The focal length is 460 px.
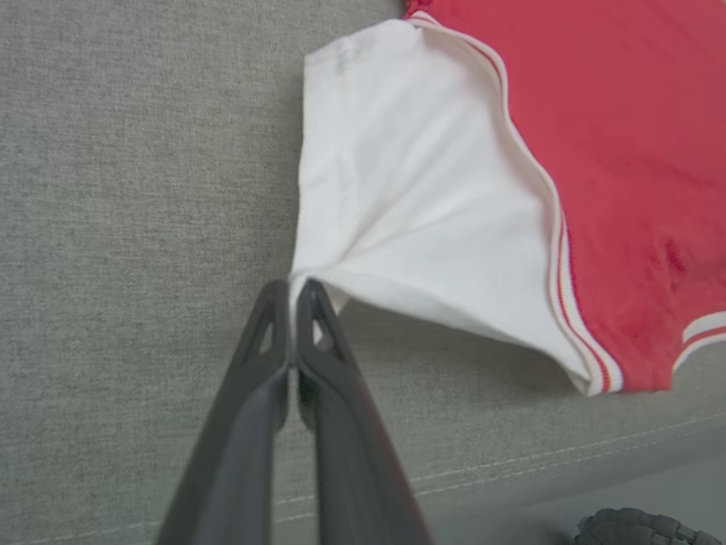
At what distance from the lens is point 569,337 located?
0.183m

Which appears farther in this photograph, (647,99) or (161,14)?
(647,99)

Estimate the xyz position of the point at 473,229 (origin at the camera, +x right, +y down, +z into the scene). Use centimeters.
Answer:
(3.8, -1.5, 17.0)

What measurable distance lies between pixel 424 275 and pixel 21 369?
0.123 m

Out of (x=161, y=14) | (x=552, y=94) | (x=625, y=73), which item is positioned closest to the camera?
(x=161, y=14)

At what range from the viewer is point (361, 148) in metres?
0.157

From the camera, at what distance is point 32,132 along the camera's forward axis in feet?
0.409

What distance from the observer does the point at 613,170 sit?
243 millimetres

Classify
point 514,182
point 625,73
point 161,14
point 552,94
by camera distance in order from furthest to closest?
point 625,73 > point 552,94 > point 514,182 > point 161,14

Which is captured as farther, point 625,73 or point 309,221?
point 625,73

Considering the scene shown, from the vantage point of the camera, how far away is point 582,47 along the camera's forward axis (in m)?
0.266

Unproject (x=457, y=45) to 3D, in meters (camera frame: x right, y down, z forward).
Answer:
(0.038, -0.094, 0.194)

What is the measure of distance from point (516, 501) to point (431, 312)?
0.089 m

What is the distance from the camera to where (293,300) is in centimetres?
9.5

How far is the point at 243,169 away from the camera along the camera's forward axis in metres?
0.156

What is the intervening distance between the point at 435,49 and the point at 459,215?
0.073m

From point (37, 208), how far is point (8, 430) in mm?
65

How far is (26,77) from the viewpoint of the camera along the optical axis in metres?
0.128

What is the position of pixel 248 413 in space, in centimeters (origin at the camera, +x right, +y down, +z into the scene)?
(-1.8, 2.2, 6.8)

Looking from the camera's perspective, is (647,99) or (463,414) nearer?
(463,414)

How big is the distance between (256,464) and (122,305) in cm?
8.9

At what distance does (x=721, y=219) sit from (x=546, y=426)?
6.60 inches

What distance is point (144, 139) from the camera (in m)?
0.141
